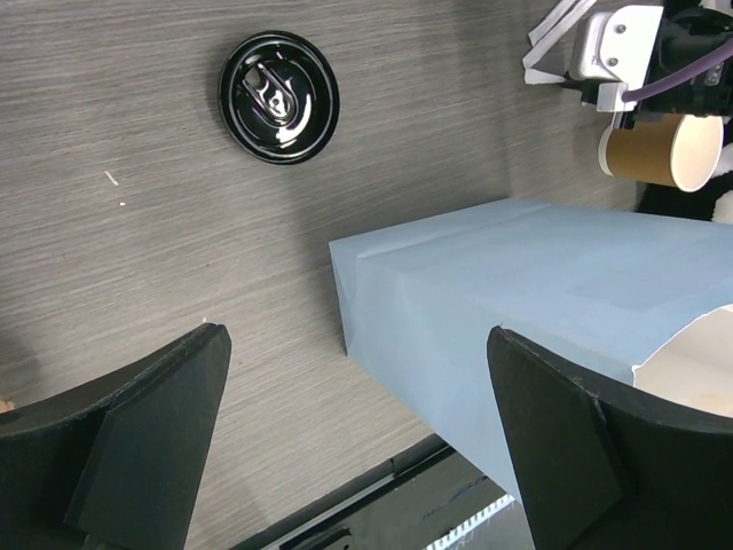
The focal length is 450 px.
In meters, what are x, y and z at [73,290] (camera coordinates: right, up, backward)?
(-0.199, -0.009, -0.302)

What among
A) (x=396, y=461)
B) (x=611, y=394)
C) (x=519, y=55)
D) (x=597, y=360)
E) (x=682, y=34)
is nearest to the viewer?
(x=611, y=394)

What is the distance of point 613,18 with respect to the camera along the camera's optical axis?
0.289 metres

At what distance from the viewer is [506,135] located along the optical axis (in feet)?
1.477

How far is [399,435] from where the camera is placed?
47.2 cm

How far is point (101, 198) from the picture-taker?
0.297 metres

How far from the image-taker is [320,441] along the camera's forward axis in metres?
0.426

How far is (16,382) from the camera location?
0.298 meters

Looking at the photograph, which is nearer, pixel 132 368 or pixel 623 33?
pixel 132 368

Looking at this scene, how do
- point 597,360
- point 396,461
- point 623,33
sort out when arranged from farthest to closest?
point 396,461
point 623,33
point 597,360

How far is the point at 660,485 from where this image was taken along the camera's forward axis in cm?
6.3

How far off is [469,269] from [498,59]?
0.859 feet

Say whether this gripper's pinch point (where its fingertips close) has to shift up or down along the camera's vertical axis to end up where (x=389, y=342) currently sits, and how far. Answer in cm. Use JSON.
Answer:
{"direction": "down", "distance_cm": 2.8}

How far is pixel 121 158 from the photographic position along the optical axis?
0.977ft

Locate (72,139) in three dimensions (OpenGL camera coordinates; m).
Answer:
(-0.187, 0.088, -0.283)

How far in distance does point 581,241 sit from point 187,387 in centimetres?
26.1

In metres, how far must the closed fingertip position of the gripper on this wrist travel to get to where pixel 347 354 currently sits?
0.274

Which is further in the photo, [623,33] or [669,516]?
[623,33]

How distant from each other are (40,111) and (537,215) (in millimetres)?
360

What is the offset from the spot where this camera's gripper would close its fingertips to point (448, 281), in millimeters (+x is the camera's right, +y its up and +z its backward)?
(50, 16, -112)

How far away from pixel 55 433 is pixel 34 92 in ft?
0.951

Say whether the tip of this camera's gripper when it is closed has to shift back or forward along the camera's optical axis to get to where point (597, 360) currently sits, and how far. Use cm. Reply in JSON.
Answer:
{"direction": "forward", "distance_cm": 2.0}

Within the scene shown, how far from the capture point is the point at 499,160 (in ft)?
1.487

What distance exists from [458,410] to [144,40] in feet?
1.012

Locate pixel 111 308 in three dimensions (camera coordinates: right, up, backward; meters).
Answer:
(-0.181, -0.022, -0.315)

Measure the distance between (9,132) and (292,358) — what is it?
251 millimetres

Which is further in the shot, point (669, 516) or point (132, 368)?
point (132, 368)
